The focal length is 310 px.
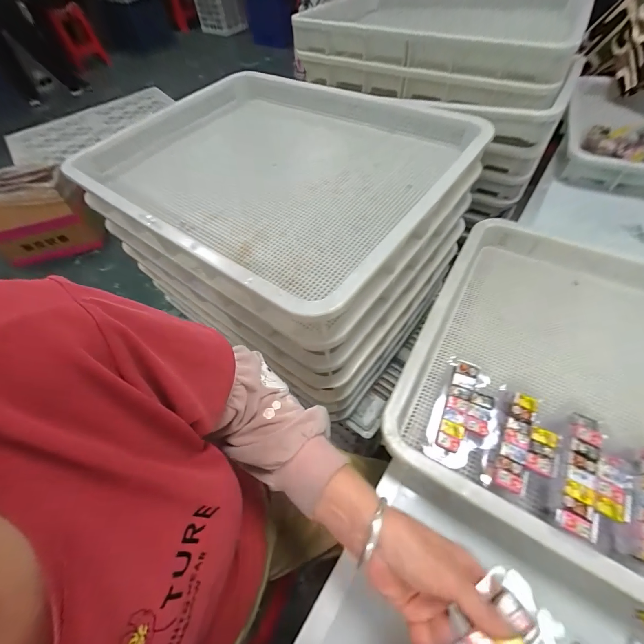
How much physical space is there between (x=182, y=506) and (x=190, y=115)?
81.3 centimetres

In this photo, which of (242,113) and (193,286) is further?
(242,113)

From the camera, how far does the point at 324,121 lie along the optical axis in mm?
657

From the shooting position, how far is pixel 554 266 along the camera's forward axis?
56.1cm

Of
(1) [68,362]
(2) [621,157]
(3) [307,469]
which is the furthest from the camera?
(2) [621,157]

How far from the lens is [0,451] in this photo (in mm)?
132

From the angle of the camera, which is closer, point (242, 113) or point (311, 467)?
point (311, 467)

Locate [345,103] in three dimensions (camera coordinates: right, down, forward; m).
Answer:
(0.046, -0.438, 0.613)

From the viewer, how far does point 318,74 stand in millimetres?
799

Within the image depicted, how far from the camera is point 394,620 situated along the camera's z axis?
32.6 centimetres

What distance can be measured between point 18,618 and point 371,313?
0.40m

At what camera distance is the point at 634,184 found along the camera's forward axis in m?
0.68

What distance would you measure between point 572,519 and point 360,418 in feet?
1.33

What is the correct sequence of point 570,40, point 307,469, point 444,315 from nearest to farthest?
point 307,469
point 444,315
point 570,40

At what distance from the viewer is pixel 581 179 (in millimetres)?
725

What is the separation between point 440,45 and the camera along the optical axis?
25.12 inches

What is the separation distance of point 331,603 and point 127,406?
0.34 metres

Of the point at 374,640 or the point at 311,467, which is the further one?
the point at 374,640

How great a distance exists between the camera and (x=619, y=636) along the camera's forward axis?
1.028 feet

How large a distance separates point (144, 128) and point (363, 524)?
830 millimetres

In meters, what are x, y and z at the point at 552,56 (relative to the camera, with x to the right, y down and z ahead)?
(0.447, -0.514, 0.594)

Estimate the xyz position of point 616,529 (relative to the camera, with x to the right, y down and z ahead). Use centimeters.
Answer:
(30.5, 21.5, 31.7)

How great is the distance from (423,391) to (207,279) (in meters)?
0.36
